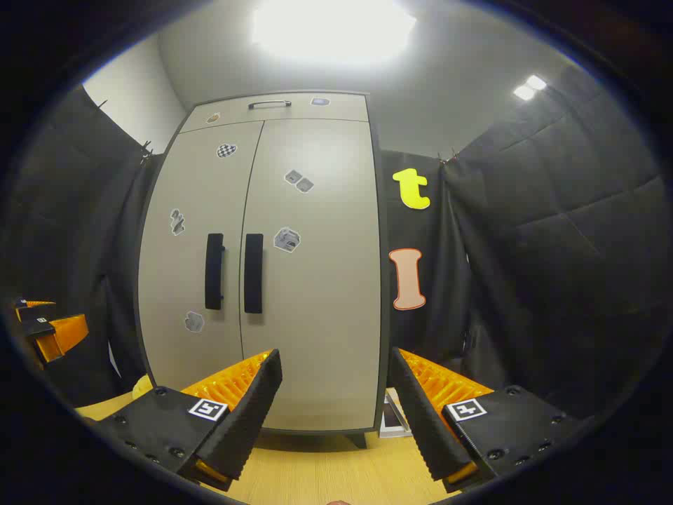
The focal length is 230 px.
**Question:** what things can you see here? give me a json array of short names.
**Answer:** ["cabinet", "door handles", "stickers", "black curtains", "yellow letter t", "pinkish cutout with orange edge", "gripper fingers", "square markers", "ceiling light", "light wood surface"]

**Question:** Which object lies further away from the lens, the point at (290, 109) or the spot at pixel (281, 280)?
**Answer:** The point at (290, 109).

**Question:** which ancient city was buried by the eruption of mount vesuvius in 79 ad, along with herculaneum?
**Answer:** pompeii

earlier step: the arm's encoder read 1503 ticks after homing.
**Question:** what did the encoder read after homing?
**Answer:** 1503 ticks

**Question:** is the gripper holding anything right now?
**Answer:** no, the gripper's jaws are open with nothing between them.

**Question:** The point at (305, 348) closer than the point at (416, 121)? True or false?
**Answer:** True.

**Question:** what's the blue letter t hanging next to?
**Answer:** the letter t is actually yellow, not blue, and it's just to the right of the tall cabinet.

